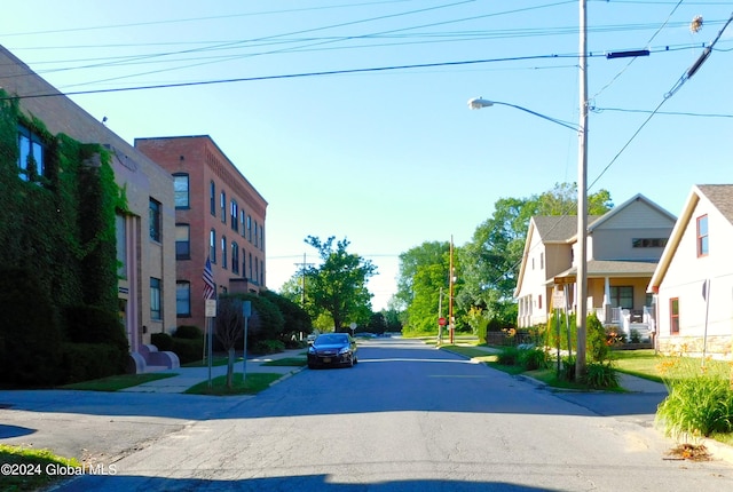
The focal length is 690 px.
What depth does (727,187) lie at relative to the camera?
27109 millimetres

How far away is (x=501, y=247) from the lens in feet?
245

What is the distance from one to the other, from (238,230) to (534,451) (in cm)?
4199

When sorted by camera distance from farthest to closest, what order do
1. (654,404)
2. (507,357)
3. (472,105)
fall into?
(507,357)
(472,105)
(654,404)

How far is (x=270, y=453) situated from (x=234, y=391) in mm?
8175

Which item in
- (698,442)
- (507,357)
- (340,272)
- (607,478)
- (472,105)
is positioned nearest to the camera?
(607,478)

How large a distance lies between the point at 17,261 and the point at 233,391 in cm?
732

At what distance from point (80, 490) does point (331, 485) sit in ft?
8.63

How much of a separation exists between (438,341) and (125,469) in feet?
188

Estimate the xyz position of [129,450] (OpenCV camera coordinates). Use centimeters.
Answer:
(-324, 280, 948)

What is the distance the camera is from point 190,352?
30531mm

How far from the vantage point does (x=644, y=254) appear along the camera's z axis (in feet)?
129

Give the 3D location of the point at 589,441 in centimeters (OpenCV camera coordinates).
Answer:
(326, 286, 1012)

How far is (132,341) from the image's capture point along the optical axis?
26047 millimetres

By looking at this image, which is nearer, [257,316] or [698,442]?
[698,442]

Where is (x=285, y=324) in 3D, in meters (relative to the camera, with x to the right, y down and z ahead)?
(-5.71, 5.54, 48.84)

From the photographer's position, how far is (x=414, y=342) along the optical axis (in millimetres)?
73938

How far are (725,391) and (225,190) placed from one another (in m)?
38.7

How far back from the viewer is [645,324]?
34719 mm

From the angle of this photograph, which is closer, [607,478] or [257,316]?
[607,478]

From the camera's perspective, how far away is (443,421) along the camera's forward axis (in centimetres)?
1172

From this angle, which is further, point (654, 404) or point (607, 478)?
point (654, 404)

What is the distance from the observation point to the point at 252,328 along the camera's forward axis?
127 ft
